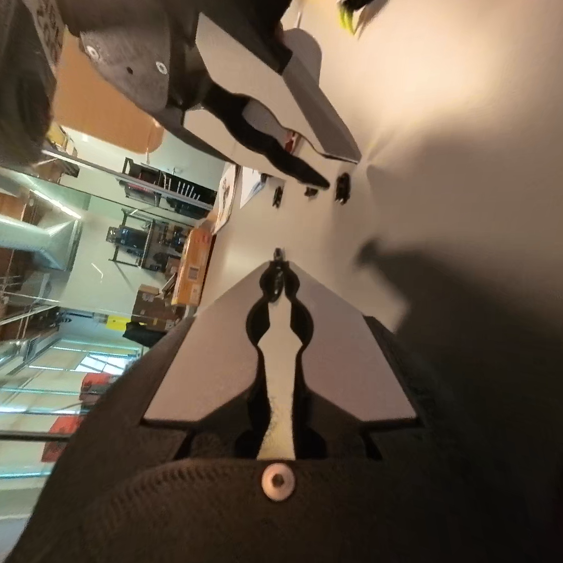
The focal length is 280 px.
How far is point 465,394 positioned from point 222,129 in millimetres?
181

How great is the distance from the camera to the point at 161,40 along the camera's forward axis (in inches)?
5.31

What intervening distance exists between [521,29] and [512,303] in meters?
0.10

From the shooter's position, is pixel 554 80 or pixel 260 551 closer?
pixel 260 551

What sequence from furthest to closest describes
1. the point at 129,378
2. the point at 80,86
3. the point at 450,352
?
the point at 80,86
the point at 450,352
the point at 129,378

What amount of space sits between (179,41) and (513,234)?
0.542 ft

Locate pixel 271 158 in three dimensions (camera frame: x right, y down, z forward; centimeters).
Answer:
(-0.6, -7.8, 18.1)

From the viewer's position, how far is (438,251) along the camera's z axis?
11.2 centimetres

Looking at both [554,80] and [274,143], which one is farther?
[274,143]

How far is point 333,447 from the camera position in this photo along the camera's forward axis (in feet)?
0.19

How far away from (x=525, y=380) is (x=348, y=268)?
96mm

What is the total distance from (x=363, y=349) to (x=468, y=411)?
0.133 feet

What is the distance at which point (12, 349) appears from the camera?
4789 millimetres

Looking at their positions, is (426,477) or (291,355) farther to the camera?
(291,355)

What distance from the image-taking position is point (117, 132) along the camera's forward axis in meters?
0.55

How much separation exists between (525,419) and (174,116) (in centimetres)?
21.9

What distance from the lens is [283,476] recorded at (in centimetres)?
5.0

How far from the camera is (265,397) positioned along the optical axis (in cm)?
20.2

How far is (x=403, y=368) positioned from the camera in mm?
76

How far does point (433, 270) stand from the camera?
0.11 metres

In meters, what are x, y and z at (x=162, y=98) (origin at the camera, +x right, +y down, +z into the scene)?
(-0.068, -0.105, 0.164)

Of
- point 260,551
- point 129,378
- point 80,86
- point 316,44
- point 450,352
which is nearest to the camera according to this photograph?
point 260,551

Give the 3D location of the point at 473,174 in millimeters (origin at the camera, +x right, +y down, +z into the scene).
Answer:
(73, -40, 107)
